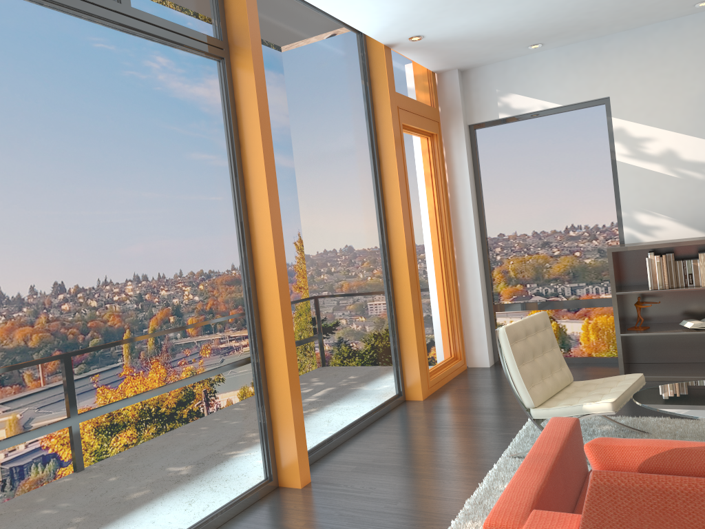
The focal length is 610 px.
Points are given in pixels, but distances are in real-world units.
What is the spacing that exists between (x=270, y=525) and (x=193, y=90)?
2.41 meters

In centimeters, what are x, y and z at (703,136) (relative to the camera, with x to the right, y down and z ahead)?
(315, -110, 548)

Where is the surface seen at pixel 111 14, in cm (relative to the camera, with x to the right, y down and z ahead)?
(-116, -118, 294)

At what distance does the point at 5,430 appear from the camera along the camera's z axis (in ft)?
7.72

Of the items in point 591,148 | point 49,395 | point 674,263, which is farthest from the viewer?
point 591,148

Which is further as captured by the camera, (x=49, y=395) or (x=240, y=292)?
(x=240, y=292)

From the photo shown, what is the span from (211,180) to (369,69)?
246cm

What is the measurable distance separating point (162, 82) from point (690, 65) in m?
4.70

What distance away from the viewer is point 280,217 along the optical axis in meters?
3.74

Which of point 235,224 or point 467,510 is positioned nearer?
point 467,510

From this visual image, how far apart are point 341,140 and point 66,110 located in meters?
2.51

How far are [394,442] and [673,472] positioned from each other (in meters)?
3.04

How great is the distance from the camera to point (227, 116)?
3669mm

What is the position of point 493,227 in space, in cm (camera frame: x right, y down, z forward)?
(150, -34, 652)

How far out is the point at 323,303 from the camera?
4456mm

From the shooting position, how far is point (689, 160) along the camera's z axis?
5.55 meters

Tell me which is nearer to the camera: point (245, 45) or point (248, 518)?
point (248, 518)

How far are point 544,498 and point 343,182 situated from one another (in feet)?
11.2

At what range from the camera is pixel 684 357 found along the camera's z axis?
5.54 metres

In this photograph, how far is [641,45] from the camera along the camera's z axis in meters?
5.67

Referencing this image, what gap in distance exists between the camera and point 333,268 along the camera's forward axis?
4626mm

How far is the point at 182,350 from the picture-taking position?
3.20 metres

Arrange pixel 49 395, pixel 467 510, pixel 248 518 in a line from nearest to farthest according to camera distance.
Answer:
pixel 49 395 < pixel 467 510 < pixel 248 518
